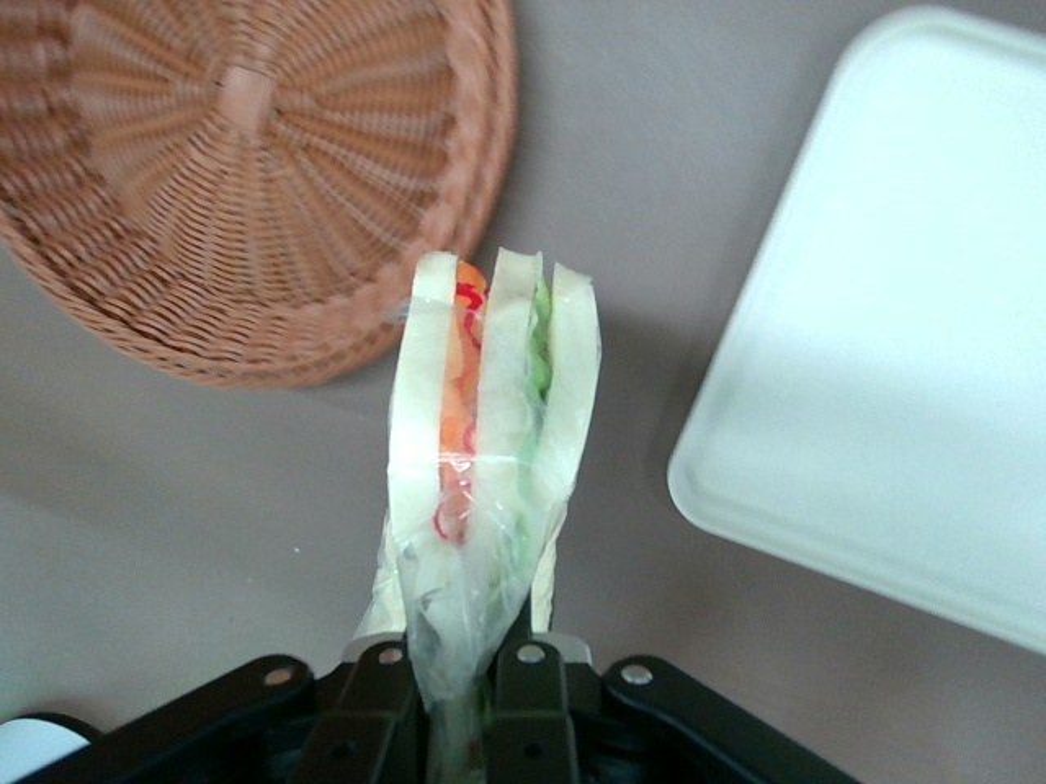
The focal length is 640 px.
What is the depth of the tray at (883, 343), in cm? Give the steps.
True size ~ 28.0 cm
Opposite edges: (857, 38), (857, 585)
Size in pixels = 585 - 38 = 547 px
Depth = focal length * true size / size in pixels = 640 * 28.0 / 547 = 32.8 cm
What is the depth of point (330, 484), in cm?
40.6
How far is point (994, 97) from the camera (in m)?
0.277
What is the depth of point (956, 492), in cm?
33.3
